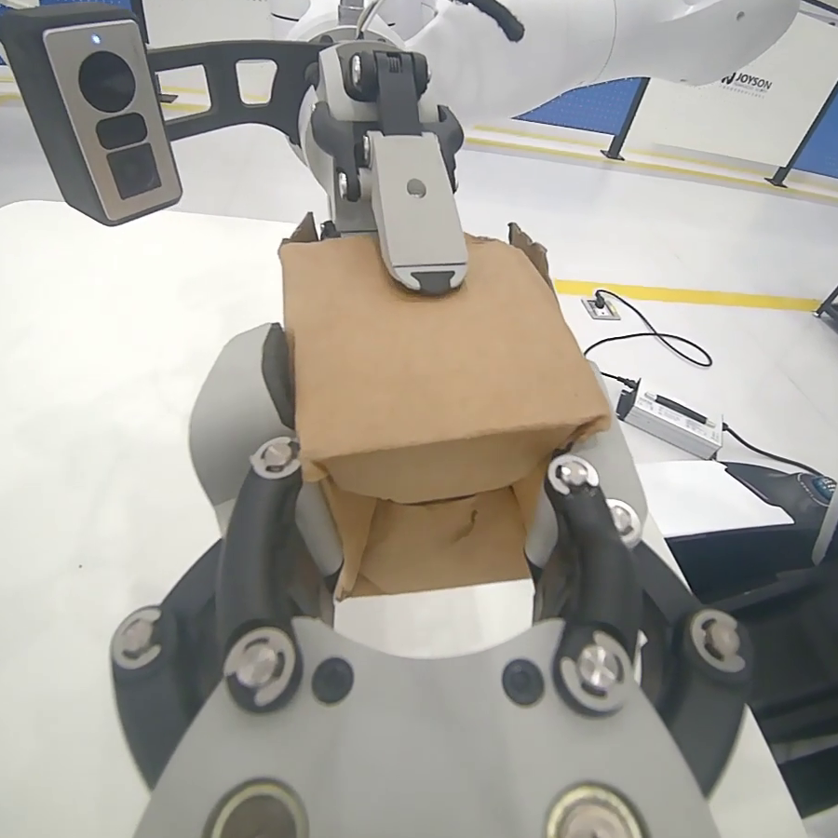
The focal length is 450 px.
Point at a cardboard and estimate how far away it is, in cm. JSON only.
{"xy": [433, 412], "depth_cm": 9.2}
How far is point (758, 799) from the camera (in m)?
0.214
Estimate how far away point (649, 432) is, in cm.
124.0
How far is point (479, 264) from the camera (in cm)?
12.3
